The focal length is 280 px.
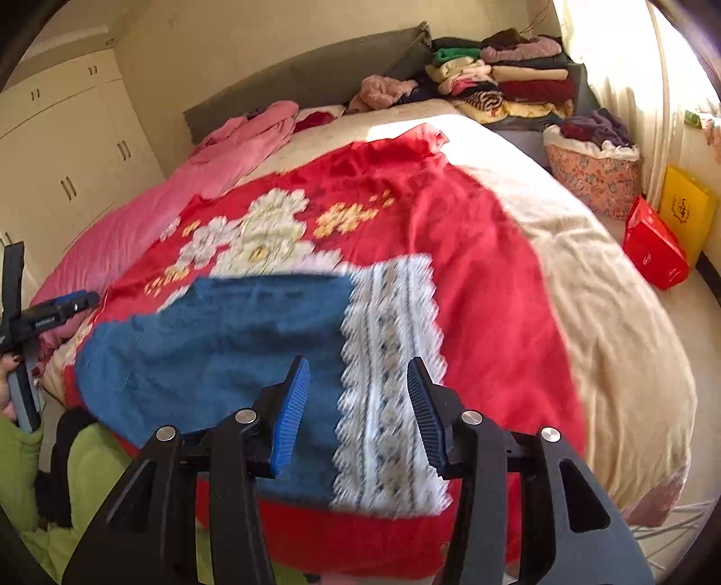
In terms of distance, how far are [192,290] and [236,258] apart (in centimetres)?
9.4

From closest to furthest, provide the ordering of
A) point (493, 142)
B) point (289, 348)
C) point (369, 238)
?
point (289, 348)
point (369, 238)
point (493, 142)

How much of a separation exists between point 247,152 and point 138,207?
53.5cm

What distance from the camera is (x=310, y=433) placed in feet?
0.559

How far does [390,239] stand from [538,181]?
297mm

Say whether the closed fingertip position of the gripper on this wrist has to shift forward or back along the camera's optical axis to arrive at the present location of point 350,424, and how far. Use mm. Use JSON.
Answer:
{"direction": "forward", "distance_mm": 32}

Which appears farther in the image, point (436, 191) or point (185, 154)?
point (185, 154)

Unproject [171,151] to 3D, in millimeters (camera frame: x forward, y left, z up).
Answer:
(2136, 1977, 1531)

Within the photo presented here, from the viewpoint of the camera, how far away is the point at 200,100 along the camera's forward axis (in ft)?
5.841

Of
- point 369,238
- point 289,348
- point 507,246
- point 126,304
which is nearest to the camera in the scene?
point 289,348

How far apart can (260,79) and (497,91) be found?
1.738 metres

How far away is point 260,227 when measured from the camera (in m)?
0.442

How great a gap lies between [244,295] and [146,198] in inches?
29.22

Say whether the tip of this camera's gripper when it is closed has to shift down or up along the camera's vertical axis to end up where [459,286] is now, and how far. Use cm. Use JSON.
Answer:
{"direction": "up", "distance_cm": 4.4}

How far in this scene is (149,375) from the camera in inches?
9.88

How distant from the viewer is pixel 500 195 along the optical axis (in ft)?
1.078

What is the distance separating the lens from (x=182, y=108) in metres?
1.817

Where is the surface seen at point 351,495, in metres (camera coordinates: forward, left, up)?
(0.134, 0.004, -0.120)

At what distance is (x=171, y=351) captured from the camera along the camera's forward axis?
10.38 inches

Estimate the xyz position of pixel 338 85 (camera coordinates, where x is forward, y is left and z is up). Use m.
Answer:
(1.577, 0.139, 1.522)

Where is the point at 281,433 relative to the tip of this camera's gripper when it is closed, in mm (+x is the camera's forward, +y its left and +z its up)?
(-56, 24, -4)

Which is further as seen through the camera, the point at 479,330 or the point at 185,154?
the point at 185,154

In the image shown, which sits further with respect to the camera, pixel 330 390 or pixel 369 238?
pixel 369 238

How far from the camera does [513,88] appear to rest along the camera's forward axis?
1.041 metres

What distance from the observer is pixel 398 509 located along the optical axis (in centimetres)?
12.3

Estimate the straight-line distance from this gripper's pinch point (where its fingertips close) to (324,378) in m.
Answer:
0.072

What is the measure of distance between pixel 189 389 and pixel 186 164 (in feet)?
4.379
